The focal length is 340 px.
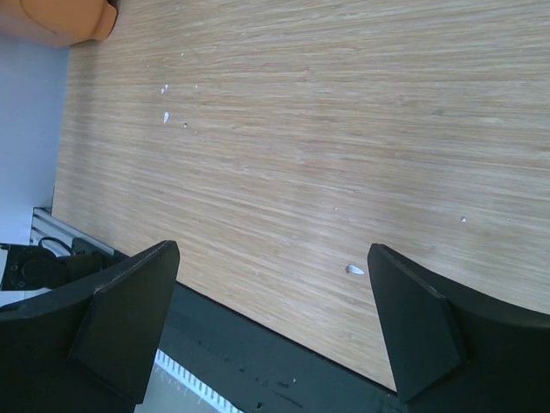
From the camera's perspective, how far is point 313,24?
0.350 m

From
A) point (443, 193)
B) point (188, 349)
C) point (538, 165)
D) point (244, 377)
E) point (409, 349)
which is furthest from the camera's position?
point (188, 349)

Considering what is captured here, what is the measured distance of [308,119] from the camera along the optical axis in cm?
35.3

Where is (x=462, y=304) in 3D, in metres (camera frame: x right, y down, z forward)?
(0.043, 0.023, 0.078)

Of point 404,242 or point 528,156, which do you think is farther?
point 404,242

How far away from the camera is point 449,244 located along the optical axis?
275mm

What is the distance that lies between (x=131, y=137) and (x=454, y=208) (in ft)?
1.555

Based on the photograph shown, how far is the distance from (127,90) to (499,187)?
53.3 cm

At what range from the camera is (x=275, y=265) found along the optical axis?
37.6 cm

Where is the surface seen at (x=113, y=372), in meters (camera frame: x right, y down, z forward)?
(-0.044, 0.045, 0.092)

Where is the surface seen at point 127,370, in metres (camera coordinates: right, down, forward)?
(-0.043, 0.049, 0.101)

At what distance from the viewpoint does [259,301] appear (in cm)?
38.9

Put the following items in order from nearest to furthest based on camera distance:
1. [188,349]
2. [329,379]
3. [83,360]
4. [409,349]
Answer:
[83,360] → [409,349] → [329,379] → [188,349]

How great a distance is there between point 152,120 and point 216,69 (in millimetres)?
141

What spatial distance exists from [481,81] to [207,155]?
12.10 inches

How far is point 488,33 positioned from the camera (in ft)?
0.851

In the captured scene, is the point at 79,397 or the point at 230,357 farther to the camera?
the point at 230,357

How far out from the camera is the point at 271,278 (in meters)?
0.380

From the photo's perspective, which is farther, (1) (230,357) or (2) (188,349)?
(2) (188,349)

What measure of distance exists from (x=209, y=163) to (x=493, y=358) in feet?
1.324

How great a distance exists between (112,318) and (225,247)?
1.083 feet

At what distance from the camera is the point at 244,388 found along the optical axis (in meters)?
0.396

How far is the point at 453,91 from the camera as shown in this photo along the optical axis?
10.78 inches
